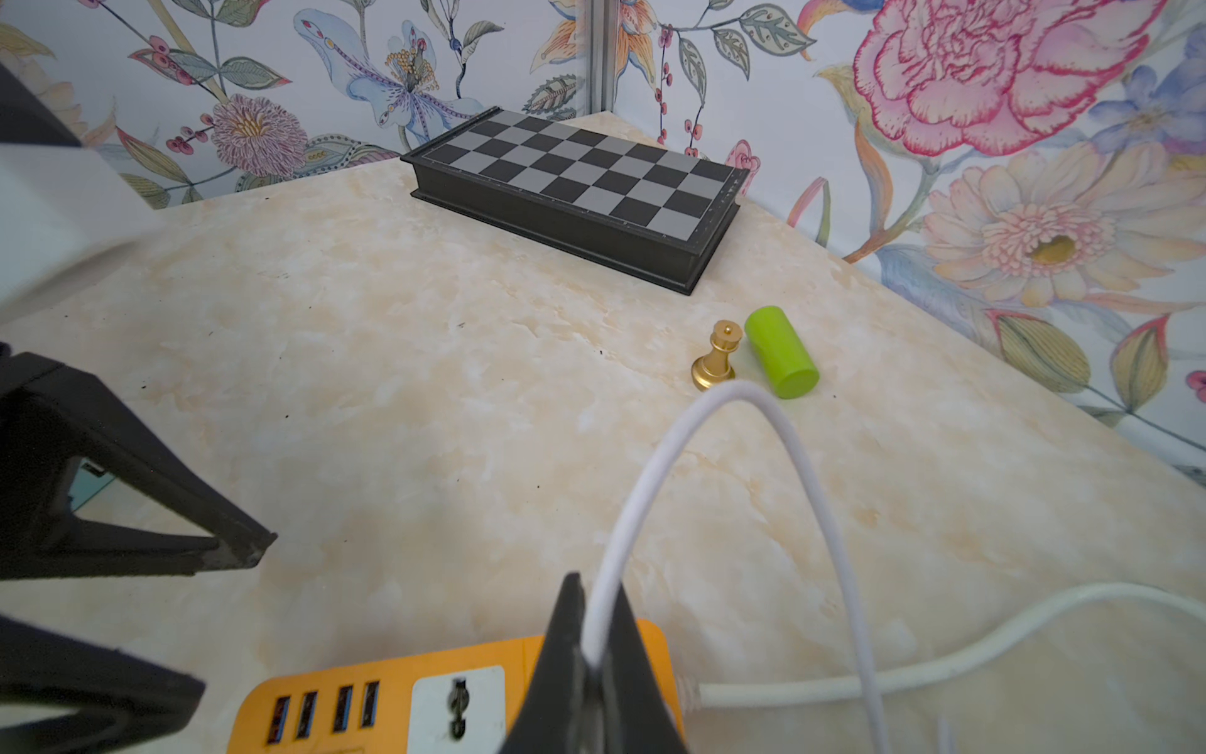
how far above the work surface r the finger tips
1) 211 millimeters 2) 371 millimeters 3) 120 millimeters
3)
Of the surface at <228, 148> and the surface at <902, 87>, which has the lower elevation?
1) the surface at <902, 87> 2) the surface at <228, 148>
2)
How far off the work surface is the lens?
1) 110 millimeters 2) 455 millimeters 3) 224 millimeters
3)
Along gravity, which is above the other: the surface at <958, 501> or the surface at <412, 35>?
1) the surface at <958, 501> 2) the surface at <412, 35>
2)
